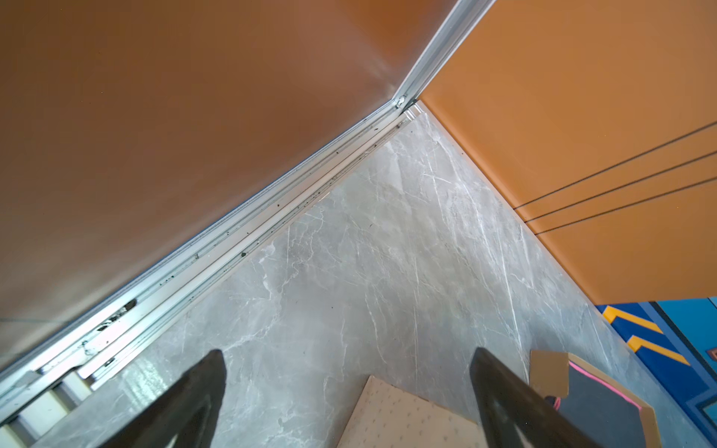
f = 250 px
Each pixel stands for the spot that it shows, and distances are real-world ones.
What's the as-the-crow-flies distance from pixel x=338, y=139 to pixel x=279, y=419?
Approximately 38.5 cm.
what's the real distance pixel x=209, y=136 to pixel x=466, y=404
Approximately 43.1 cm.
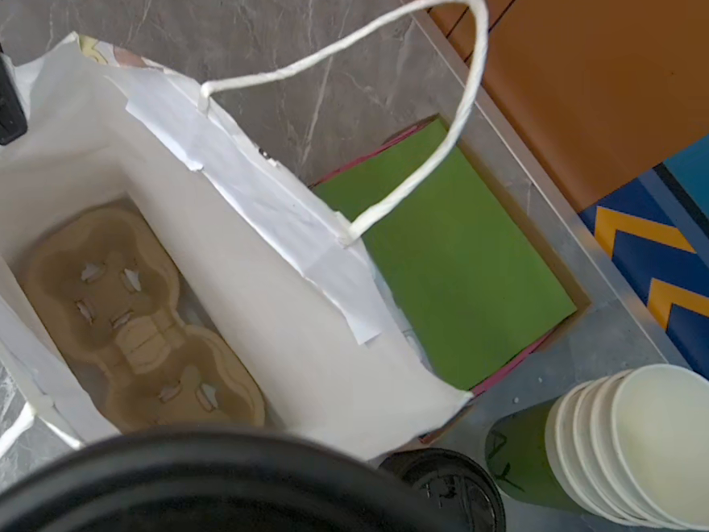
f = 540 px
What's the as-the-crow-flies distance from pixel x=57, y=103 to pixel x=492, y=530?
Approximately 40.0 cm.
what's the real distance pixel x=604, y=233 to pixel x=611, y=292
Approximately 6.5 cm.
